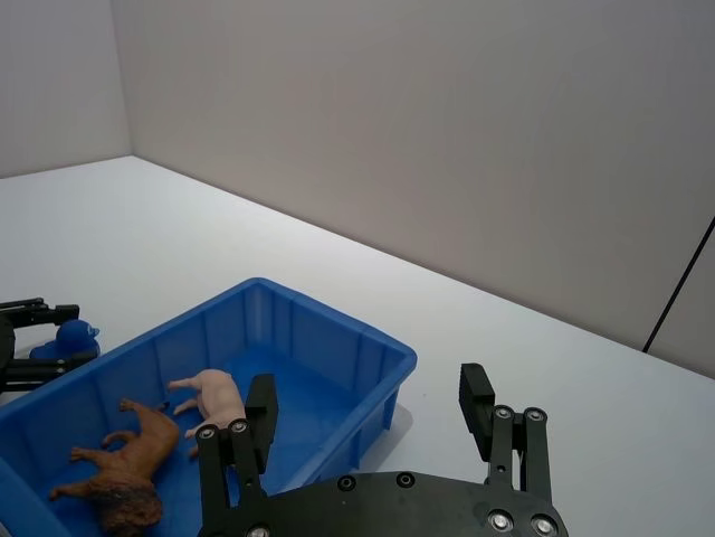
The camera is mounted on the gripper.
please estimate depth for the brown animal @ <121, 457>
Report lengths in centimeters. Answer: 28 centimeters
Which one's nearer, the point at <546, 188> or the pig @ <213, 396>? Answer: the pig @ <213, 396>
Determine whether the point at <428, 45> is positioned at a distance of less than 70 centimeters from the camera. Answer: yes
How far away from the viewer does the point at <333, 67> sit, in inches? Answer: 23 inches
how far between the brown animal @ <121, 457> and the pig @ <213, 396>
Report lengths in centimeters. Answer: 7 centimeters
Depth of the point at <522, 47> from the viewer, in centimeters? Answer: 45 centimeters
